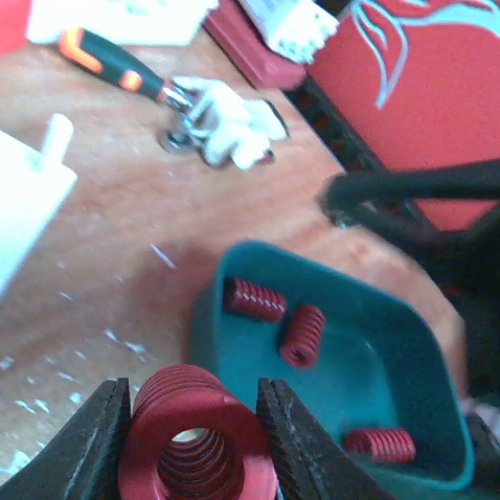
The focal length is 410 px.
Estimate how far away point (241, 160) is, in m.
0.432
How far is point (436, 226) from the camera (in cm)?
63.0
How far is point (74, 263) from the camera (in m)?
0.317
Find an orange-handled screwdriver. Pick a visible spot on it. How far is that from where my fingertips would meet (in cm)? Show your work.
Where the fingertips would meet: at (195, 399), depth ≈ 9.5 cm
Orange-handled screwdriver: at (88, 49), depth ≈ 41.1 cm
Ahead = object depth - fingertip depth = 41.1 - 9.5 = 31.6 cm
Right of the fingertips ≈ -10.6 cm
Down from the fingertips ≈ -24.3 cm
Straight-line distance = √(ahead² + right² + down²) = √(31.6² + (-10.6)² + (-24.3)²) = 41.2 cm
